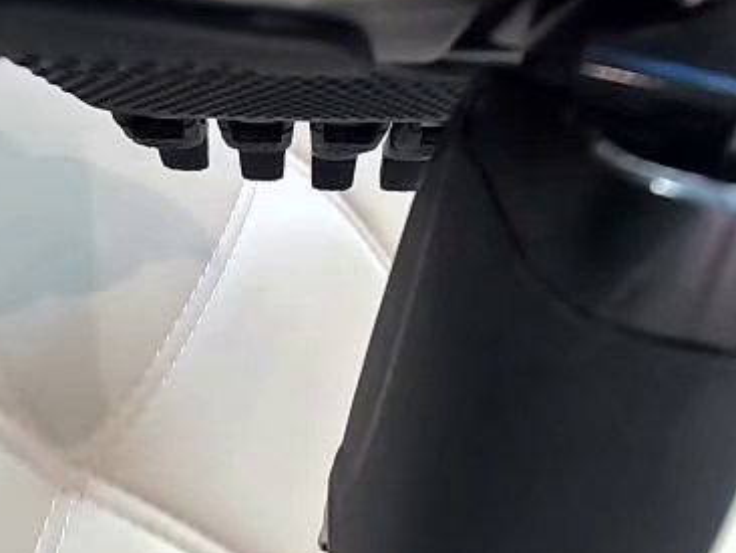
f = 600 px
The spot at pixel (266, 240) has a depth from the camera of 28.3 centimeters.
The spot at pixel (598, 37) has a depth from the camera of 5.2 centimeters.
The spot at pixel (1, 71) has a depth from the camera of 17.7 centimeters.
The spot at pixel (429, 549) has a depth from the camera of 6.3 centimeters.
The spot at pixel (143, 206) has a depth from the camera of 22.6 centimeters.
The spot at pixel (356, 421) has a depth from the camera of 7.5 centimeters.
